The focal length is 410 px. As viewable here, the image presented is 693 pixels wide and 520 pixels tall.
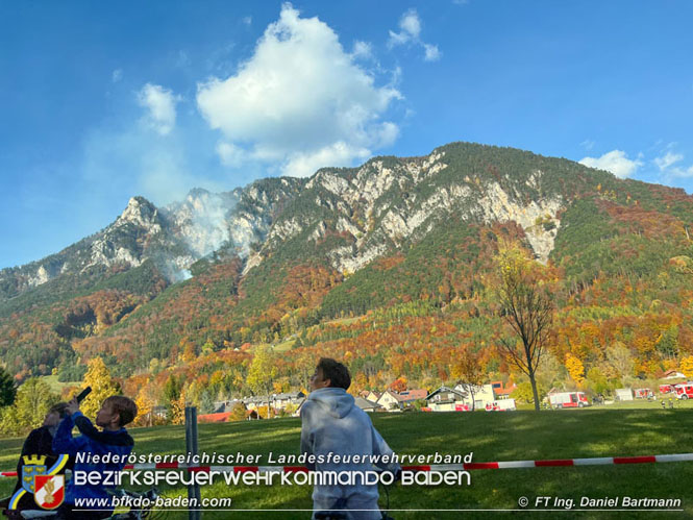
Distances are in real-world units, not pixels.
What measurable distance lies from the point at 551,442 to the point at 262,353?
62598 mm

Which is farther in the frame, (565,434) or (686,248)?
(686,248)

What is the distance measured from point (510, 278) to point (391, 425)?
14.1 metres

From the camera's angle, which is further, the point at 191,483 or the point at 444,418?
the point at 444,418

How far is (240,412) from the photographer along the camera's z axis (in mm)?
70562

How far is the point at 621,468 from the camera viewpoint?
9547 mm

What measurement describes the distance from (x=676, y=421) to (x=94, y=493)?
1824 cm

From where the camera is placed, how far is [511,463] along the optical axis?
6.36 m

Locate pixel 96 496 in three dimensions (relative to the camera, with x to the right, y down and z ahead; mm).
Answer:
(-2617, 2475, 4336)

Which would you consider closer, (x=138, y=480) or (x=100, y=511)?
(x=100, y=511)

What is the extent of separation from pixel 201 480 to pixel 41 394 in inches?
2714

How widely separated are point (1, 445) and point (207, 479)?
22209 mm

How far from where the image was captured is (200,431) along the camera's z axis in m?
23.4

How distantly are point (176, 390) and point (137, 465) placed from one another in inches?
3134

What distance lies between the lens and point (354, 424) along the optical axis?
354cm

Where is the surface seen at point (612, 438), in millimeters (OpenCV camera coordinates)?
(8037, 5389, 12531)

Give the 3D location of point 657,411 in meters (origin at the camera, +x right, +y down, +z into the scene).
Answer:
(13.85, 6.74, 18.48)

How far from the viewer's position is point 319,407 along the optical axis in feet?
11.5

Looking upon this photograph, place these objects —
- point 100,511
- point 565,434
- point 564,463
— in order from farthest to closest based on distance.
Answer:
1. point 565,434
2. point 564,463
3. point 100,511

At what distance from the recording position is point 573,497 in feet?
25.8

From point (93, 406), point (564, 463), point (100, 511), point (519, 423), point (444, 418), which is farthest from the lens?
point (93, 406)

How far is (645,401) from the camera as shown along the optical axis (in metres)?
68.6

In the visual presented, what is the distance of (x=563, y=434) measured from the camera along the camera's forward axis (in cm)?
1429
